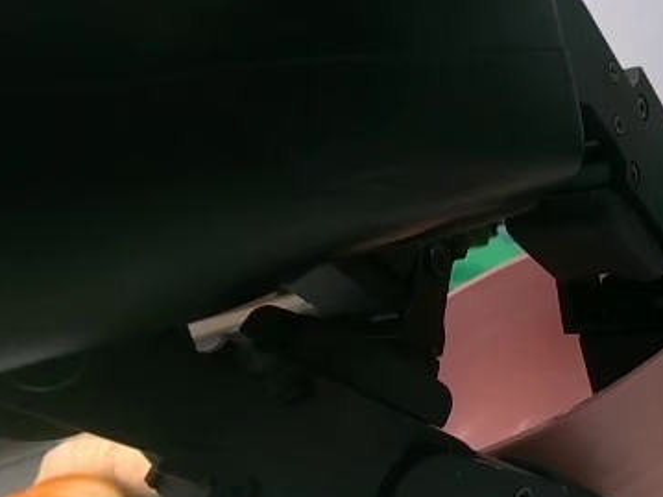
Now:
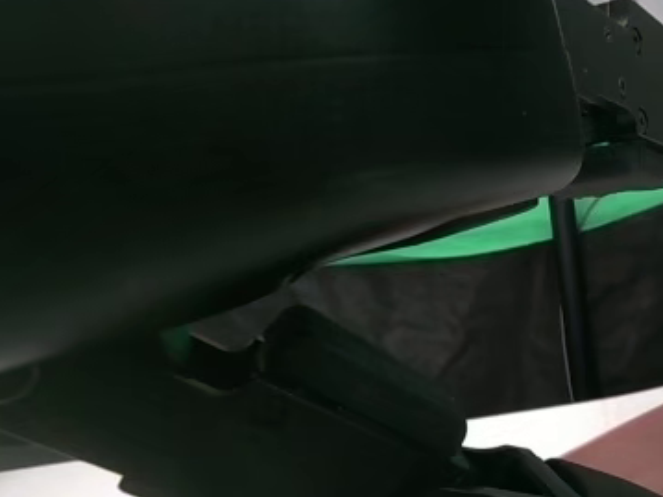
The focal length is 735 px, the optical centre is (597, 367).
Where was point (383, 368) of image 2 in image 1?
on the gripper
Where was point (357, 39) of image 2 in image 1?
on the gripper
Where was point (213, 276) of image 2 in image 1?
on the gripper
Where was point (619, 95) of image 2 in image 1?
on the gripper
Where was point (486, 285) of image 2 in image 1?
out of view
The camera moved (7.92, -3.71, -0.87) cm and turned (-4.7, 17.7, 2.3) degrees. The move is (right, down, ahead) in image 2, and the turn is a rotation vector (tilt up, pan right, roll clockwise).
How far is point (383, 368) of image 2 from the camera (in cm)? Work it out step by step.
Match in image 1: it moves with the camera, so can't triangulate
Depth by eye ≈ 9.2 cm
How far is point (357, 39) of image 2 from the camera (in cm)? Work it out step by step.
Match in image 1: it moves with the camera, so can't triangulate
Depth by eye ≈ 6.4 cm
